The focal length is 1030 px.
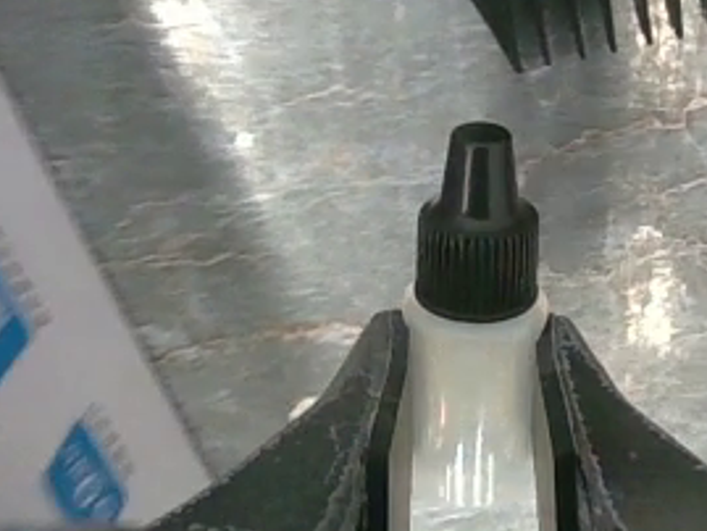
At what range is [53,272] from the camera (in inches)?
6.29

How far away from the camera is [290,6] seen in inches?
5.86

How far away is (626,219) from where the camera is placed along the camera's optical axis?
15.7 centimetres

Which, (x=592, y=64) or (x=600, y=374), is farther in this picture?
(x=592, y=64)

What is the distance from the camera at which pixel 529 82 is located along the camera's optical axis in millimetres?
149

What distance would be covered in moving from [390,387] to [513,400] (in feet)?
0.122

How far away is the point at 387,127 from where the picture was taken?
155 millimetres

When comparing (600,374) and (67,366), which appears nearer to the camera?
(600,374)

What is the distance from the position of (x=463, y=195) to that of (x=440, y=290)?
13 mm

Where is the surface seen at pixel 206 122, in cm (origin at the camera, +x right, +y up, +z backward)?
(-2.2, 2.2, -15.9)

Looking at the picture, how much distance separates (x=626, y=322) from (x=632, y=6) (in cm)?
5.2

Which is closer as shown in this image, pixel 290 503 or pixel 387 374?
pixel 290 503

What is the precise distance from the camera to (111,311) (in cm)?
17.4

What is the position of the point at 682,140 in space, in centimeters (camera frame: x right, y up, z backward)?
(5.0, 1.9, -15.0)

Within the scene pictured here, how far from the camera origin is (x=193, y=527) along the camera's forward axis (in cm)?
8.0

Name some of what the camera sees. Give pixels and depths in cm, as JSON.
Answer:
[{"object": "white black-capped bottle", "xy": [471, 442], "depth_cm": 15.0}, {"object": "table", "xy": [182, 88], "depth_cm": 15.7}]

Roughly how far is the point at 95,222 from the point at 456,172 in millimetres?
63

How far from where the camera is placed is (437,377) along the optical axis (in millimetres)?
145
